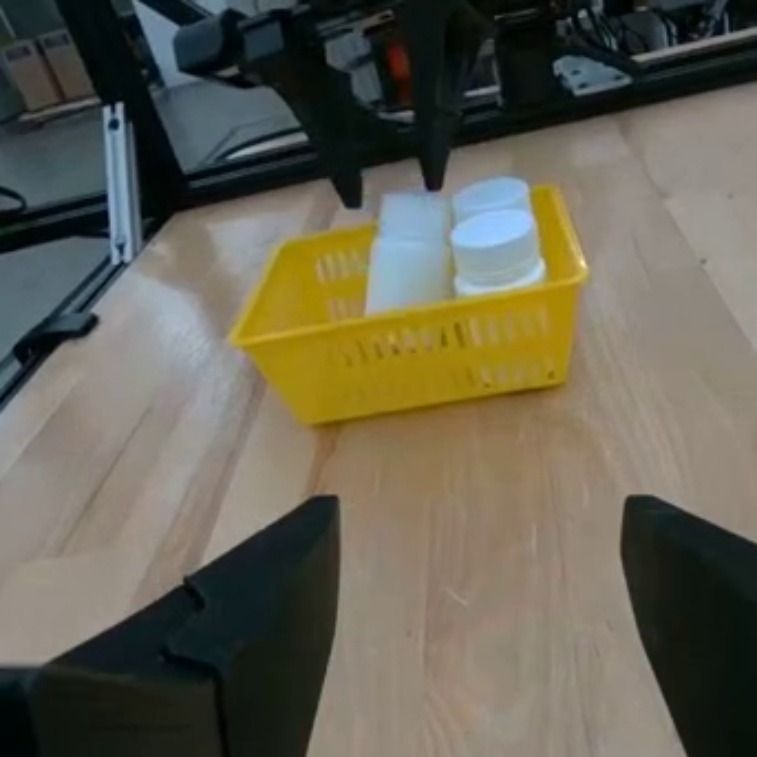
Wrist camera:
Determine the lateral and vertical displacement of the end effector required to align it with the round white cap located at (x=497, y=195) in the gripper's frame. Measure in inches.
Aligning the claw with the round white cap located at (x=497, y=195) in the gripper's own frame takes 1.2 in to the right and 1.1 in up.
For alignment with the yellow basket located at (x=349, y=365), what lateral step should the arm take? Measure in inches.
The left-right offset of the yellow basket located at (x=349, y=365) with respect to the end effector is 1.5 in to the left.
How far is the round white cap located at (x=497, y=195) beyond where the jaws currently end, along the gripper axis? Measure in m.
Depth-wise, along the approach, the round white cap located at (x=497, y=195) lies in front of the fingers by 0.248 m.
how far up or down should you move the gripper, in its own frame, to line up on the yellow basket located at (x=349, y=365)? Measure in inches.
For the arm to point straight at the yellow basket located at (x=349, y=365), its up/down shift in the tool frame is 1.6 in down.
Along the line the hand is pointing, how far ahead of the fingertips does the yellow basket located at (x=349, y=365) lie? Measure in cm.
Depth-wise, along the approach, the yellow basket located at (x=349, y=365) lies in front of the fingers by 20.3 cm.
